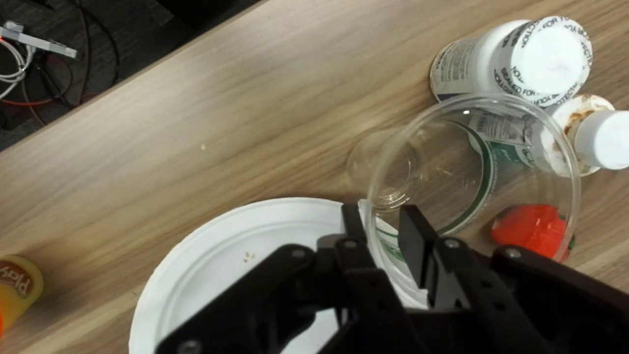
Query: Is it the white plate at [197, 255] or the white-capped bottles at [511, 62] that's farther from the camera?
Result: The white plate is further.
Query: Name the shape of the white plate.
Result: round
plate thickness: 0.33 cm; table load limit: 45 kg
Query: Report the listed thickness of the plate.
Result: 0.33 cm
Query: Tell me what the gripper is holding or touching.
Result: a clear plastic cup
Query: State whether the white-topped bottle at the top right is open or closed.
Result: closed
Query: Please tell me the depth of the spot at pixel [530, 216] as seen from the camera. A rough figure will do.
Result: The depth is 241 mm.
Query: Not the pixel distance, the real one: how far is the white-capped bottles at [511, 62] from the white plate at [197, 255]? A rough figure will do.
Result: 206 mm
